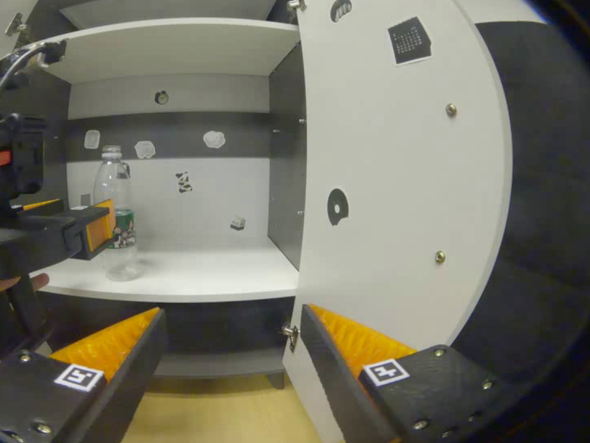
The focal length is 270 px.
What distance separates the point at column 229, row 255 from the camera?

Roughly 0.481 metres.

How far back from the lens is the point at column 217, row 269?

Roughly 0.408 metres.

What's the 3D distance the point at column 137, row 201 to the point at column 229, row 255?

Roughly 0.250 metres.

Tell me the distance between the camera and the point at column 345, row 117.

Roughly 0.239 metres.

